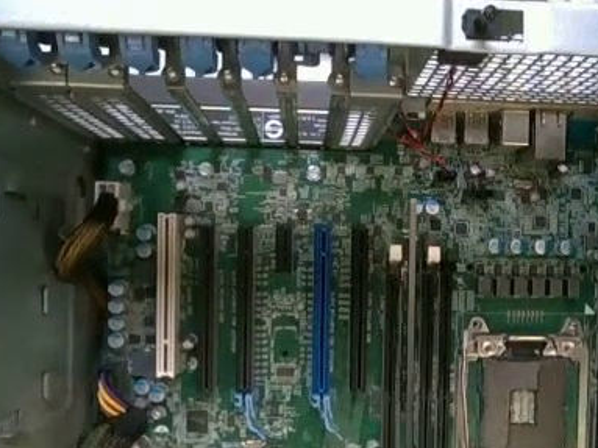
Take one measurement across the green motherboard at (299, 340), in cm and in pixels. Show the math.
True span ~ 27.6 cm
Edges: (104, 352), (597, 323)
Apparent span = sqrt((597 - 104)**2 + (352 - 323)**2) = 494 px
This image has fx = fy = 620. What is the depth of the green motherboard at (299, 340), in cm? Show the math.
Distance from the camera = focal length * true span / apparent span = 620 * 27.6 / 494 = 34.6 cm
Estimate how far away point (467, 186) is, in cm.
34.5
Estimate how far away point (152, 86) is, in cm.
23.1
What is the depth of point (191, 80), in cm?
22.3
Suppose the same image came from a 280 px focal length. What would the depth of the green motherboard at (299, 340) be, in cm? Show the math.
Distance from the camera = focal length * true span / apparent span = 280 * 27.6 / 494 = 15.6 cm
